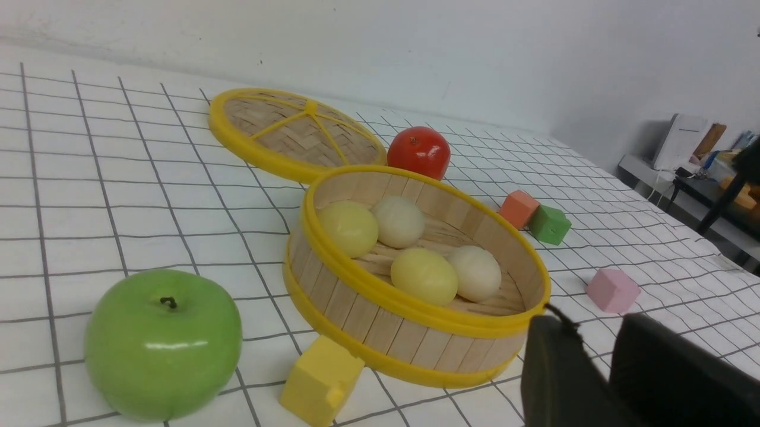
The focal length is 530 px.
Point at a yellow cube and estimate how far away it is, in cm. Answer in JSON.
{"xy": [323, 377], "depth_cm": 31.7}
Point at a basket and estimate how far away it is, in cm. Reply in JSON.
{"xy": [447, 346], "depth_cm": 37.0}
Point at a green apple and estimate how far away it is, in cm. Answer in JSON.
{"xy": [164, 330], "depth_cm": 26.5}
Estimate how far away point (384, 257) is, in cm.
45.3
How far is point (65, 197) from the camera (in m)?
0.412
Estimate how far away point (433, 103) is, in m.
0.955
